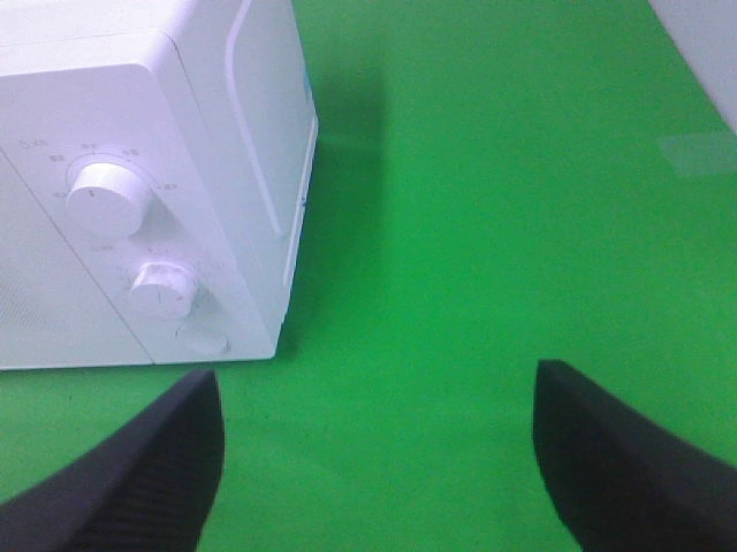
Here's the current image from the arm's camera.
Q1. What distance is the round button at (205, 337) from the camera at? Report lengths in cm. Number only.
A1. 40.0

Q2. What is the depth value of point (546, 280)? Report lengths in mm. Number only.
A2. 467

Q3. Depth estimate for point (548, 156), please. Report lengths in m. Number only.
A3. 0.562

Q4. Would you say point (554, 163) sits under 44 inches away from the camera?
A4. yes

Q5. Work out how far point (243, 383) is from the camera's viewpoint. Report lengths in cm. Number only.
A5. 42.4

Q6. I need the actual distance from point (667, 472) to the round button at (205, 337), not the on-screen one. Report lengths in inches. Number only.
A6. 14.1

